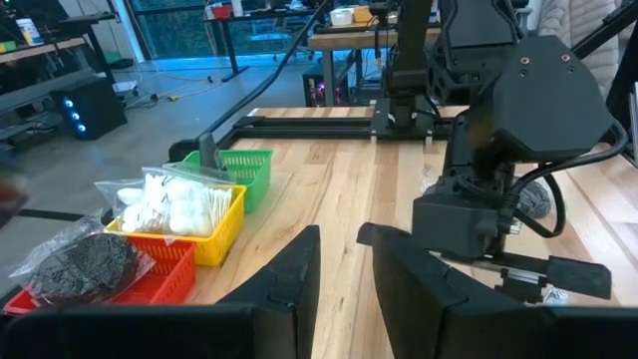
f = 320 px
Estimate the real-world distance between point (x=34, y=304) and point (x=28, y=102). Give it in m.
around 3.775 m

Range to point (x=545, y=318)? Give it in m.
around 0.036 m

What depth would a depth sensor at the camera report for point (x=229, y=91)? Give it in m.
around 4.131 m

